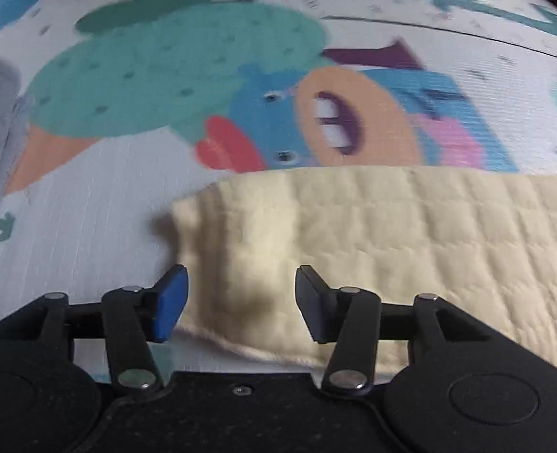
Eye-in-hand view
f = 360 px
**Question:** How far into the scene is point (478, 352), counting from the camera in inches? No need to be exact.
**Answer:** 3 inches

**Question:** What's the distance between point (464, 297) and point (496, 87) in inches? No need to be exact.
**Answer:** 13 inches

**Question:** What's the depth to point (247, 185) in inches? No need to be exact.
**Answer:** 10 inches

